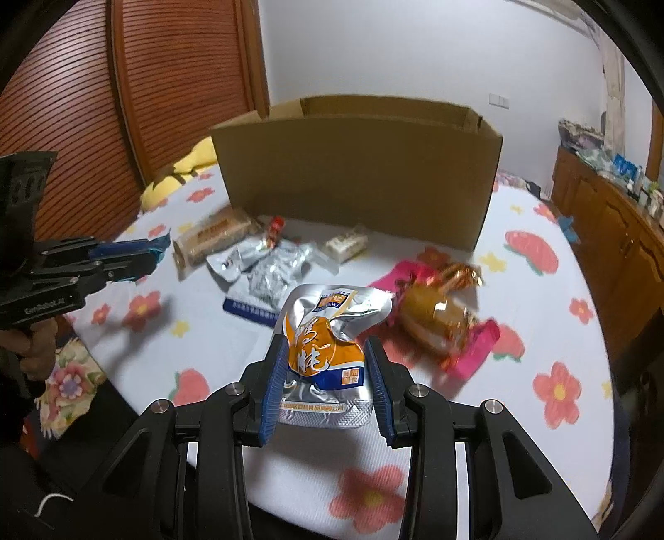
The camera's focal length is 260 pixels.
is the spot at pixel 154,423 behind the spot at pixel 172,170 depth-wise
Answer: No
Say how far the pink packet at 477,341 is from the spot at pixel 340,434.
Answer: Close to 0.107 m.
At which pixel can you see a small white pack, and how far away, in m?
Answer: 345,245, 0.231 m
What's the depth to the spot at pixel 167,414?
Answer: 0.062 m.
